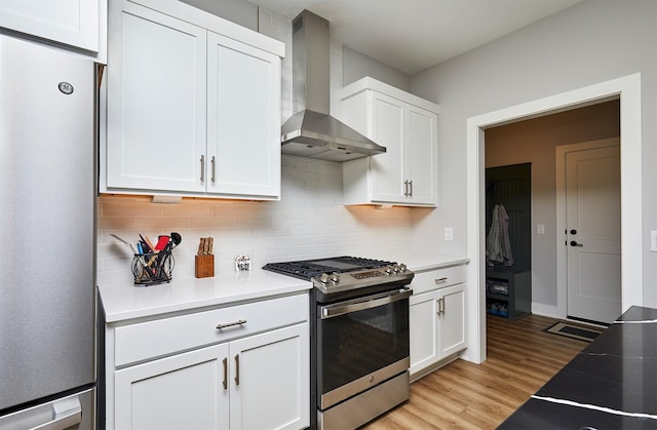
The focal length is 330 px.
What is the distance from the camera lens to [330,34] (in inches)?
105

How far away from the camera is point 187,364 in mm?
1419

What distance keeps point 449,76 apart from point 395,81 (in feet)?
1.64

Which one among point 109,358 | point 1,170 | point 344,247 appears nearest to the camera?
point 1,170

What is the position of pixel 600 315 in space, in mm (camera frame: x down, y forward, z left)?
(1147, 3811, -3095)

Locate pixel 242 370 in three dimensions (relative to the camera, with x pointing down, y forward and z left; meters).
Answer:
(0.74, 1.58, 0.41)

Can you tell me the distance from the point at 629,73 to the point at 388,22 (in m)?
1.60

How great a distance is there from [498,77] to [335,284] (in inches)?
88.6

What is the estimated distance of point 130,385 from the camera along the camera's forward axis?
129cm

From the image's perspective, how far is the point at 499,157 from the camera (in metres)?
4.78

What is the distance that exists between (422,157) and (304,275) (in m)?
1.73

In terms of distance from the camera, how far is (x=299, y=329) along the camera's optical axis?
5.84ft

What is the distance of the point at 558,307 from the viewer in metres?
4.13

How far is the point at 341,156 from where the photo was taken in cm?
258

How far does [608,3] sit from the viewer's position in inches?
85.6

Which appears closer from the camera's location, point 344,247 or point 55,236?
point 55,236

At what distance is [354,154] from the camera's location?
8.31 feet

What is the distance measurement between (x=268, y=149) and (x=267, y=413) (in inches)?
56.2

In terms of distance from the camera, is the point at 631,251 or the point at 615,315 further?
the point at 615,315

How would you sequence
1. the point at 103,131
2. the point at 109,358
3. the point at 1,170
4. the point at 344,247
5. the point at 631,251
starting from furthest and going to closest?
1. the point at 344,247
2. the point at 631,251
3. the point at 103,131
4. the point at 109,358
5. the point at 1,170

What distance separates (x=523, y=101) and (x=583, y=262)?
251 cm

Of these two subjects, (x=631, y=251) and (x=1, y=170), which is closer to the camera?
(x=1, y=170)

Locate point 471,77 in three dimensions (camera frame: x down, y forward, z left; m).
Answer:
(-1.21, 2.94, -1.26)
